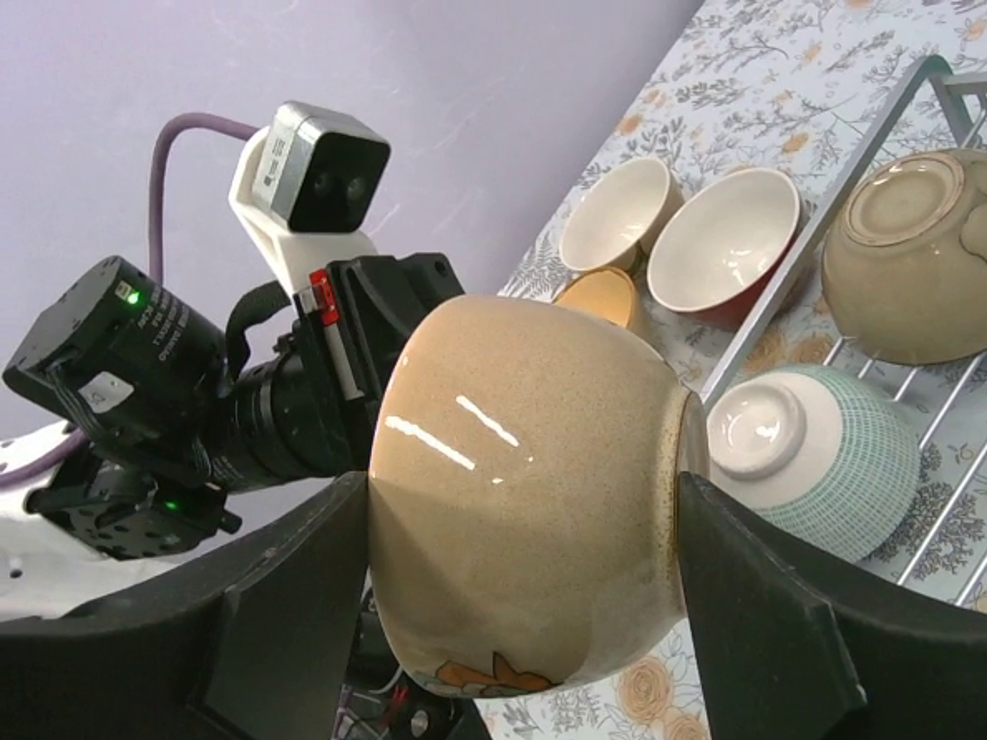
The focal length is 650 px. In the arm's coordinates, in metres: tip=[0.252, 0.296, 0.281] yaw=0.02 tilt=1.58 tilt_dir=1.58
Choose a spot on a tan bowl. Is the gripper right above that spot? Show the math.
Tan bowl: pixel (941, 264)
Going straight down, the gripper lands at: (525, 489)
Gap right in the image ≈ 0.098 m
Gap up in the image ≈ 0.150 m
Image right, in the arm's axes = (cos(yaw), sin(yaw)) = (cos(0.02), sin(0.02)) = (1.000, 0.020)
Image up, in the arm's axes = (-sin(yaw), cos(yaw)) = (-0.020, 1.000)
Move = gap right × image right + gap up × image up = 0.098 × (1.000, 0.020) + 0.150 × (-0.020, 1.000) = (0.095, 0.152) m
New position = tip + move = (0.252, 0.296) + (0.095, 0.152) = (0.347, 0.448) m
Length of the move = √(0.095² + 0.152²) = 0.179 m
Lined up (within 0.02 m)? 0.179 ≥ 0.02, so no
